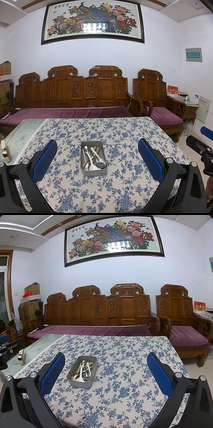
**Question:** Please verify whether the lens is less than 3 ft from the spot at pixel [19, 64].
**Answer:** Nope.

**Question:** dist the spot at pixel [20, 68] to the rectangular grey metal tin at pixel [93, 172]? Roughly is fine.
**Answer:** About 7 ft.

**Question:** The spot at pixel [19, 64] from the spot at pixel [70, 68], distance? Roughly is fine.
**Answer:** About 4 ft.

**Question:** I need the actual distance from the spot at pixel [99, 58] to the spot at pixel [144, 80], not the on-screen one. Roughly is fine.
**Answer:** About 3 ft.

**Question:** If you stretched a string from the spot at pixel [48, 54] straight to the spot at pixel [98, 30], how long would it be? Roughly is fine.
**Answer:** About 3 ft.

